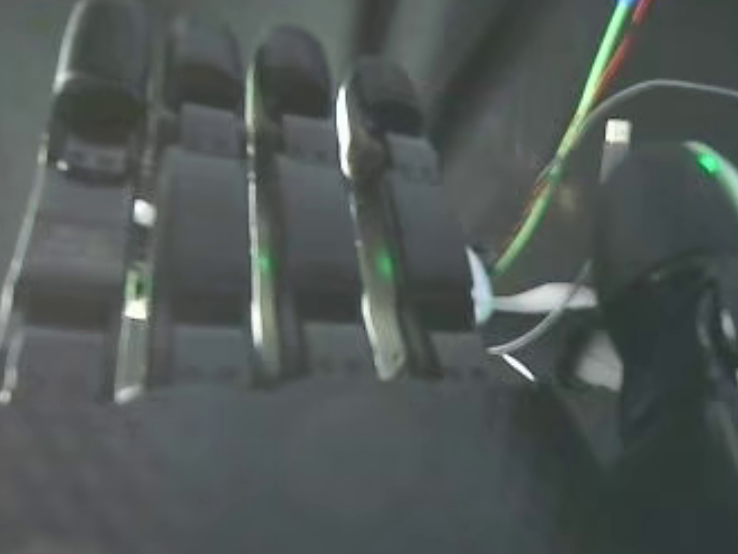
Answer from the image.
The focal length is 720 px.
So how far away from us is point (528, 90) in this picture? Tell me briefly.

Depth: 34.9 in.

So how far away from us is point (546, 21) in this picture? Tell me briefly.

Depth: 33.3 in.

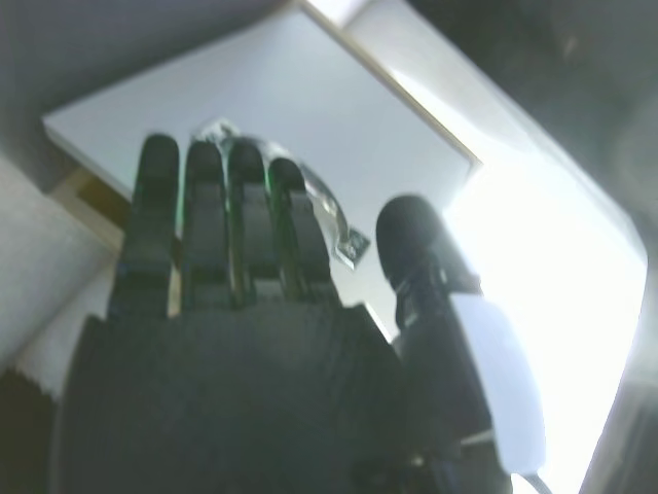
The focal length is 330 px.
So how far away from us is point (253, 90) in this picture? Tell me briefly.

Depth: 10.4 in.

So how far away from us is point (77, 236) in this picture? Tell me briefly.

Depth: 11.8 in.

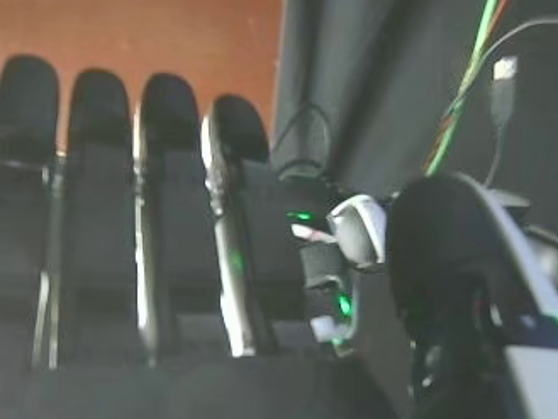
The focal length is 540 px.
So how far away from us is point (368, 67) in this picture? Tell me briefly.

Depth: 34.9 in.

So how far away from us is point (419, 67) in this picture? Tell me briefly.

Depth: 35.4 in.

